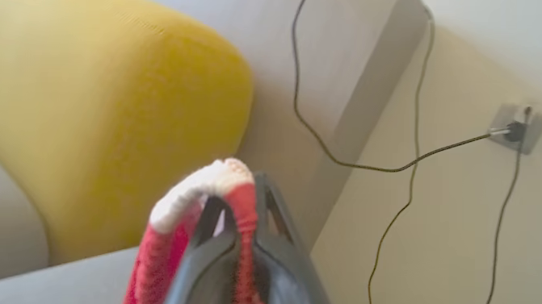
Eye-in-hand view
> Depth of the socket at <521, 125> from the viewer?
0.790 m.
> Please estimate how far the socket at <521, 125> lies from the spot at pixel <86, 68>.
0.796 m.
> Find the distance between the spot at pixel <195, 95> and the spot at pixel <108, 12>.
0.191 m.
> Which sits in front relative to the camera, the spot at pixel <392, 222> or the spot at pixel <86, 68>?
The spot at pixel <86, 68>.
> Quick one: how much further out is the spot at pixel <430, 177> than the spot at pixel <12, 228>?
0.375 m.
> How far away from the viewer does the spot at pixel <195, 95> sit?
0.638 m.
> Range to the spot at pixel <108, 12>?
0.609 m.
> Find the real distance, not the image one, between the spot at pixel <430, 177> and the spot at pixel <186, 72>.
0.599 m.
